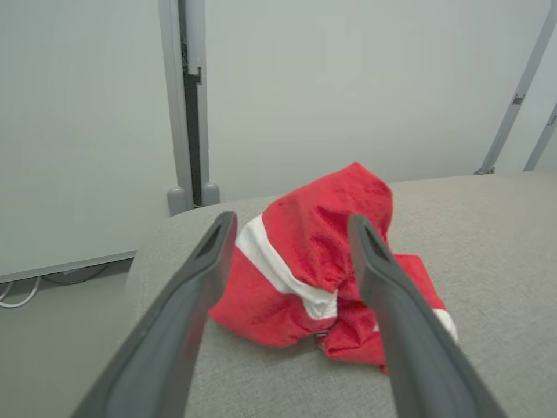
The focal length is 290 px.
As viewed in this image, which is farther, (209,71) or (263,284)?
(209,71)

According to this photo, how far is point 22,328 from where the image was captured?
23.93 inches

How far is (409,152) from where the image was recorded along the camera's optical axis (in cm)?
90.4

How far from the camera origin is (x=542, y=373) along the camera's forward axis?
19.6 centimetres

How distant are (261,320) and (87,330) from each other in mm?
612

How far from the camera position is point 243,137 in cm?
68.2

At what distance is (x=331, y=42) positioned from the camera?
2.054ft

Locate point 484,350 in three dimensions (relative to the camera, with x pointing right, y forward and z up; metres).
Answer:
(0.165, 0.212, -0.114)

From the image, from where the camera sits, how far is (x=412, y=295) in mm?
69

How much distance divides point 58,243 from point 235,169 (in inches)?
16.69

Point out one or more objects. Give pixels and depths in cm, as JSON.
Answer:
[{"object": "seat", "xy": [535, 279], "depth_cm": 28.4}]

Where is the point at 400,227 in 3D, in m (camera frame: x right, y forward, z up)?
(0.160, 0.362, -0.024)

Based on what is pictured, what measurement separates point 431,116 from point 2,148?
104.9 centimetres

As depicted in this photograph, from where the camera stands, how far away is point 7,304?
2.130ft

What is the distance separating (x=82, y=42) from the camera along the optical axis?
0.479 meters

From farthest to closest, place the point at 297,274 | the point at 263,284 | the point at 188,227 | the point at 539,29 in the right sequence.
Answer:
the point at 539,29, the point at 188,227, the point at 263,284, the point at 297,274

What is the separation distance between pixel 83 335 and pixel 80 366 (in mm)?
72

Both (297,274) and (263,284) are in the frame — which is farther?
(263,284)
